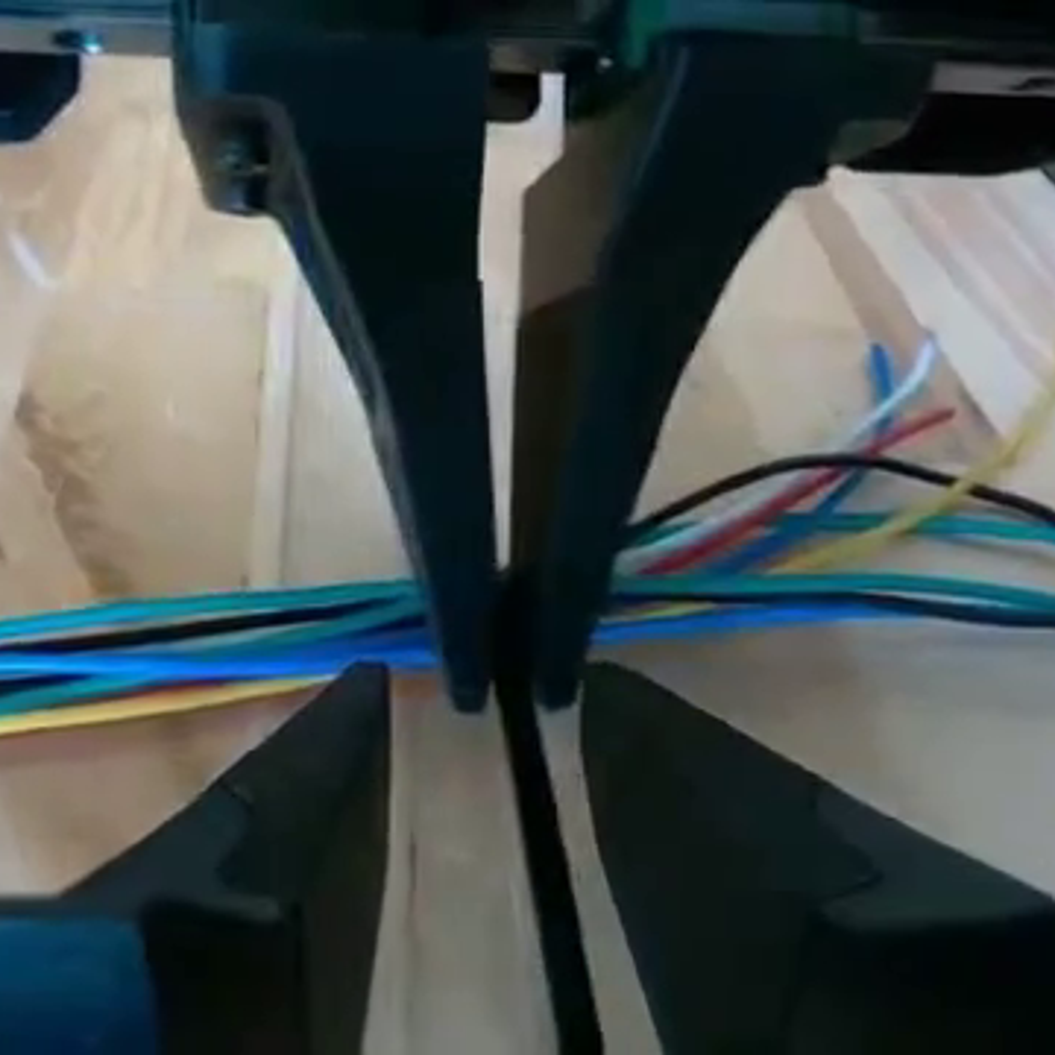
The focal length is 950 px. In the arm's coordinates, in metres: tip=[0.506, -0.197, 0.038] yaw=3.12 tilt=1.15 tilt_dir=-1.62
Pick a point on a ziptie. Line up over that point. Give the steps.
Ziptie: at (540, 854)
Going straight down, the gripper lands at: (466, 825)
Offset right in the picture ~ 0.009 m
Offset up in the picture ~ -0.005 m
Picture right, in the arm's axes = (cos(yaw), sin(yaw)) = (cos(3.12), sin(3.12)) = (-1.000, 0.022)
Picture up, in the arm's axes = (-sin(yaw), cos(yaw)) = (-0.022, -1.000)
Move = offset right * picture right + offset up * picture up = 0.009 * (-1.000, 0.022) + (-0.005) * (-0.022, -1.000) = (-0.009, 0.005) m
Goal = tip + move = (0.506, -0.197) + (-0.009, 0.005) = (0.497, -0.192) m
Distance to move = sqrt((-0.009)**2 + 0.005**2) = 0.010 m
Lined up before the move (within 0.02 m)? 0.010 < 0.02, so yes
